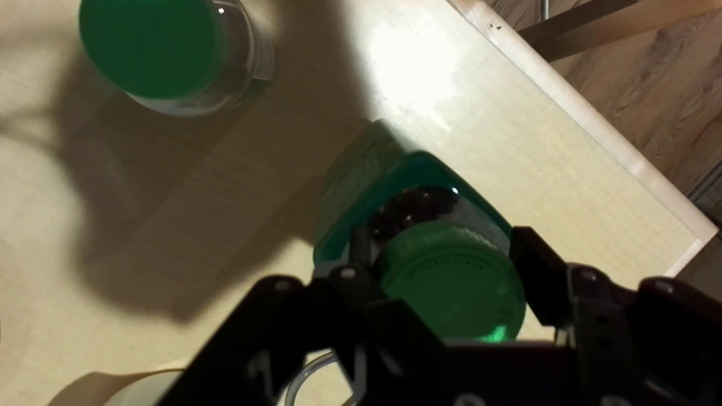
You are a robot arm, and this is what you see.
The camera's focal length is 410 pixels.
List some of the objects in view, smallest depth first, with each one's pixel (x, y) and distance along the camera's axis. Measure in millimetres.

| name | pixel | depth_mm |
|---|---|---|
| jar with green lid | [439, 247] | 134 |
| jar with green lid | [180, 58] | 179 |

